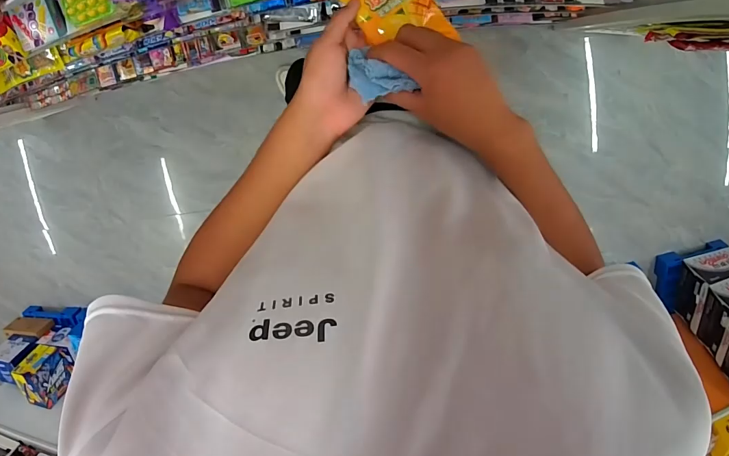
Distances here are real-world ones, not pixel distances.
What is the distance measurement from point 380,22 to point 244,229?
250mm

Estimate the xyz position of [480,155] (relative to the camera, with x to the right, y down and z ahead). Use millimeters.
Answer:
(113, -67, 392)

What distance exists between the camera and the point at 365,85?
0.37 metres

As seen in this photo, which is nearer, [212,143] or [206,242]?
[206,242]

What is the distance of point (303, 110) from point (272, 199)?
3.58 inches

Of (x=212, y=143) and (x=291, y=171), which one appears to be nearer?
(x=291, y=171)

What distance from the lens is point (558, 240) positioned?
40.6 cm

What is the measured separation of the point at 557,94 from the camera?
1306mm

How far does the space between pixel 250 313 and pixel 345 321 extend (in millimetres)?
61

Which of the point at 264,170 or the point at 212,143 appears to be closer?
the point at 264,170

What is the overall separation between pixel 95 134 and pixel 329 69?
159.0 centimetres

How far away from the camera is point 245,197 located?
40.3 cm

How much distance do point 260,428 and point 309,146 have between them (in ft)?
0.91

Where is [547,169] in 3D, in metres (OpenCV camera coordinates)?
(0.185, -0.055, 0.391)

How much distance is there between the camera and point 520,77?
4.514 ft

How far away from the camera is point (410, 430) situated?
0.605 feet

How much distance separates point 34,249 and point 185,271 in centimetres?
200.6

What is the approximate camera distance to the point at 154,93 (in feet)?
4.46

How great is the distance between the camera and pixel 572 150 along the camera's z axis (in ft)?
4.60

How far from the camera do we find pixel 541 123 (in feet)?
4.59

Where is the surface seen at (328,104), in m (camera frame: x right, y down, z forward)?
(-0.032, -0.116, 0.385)
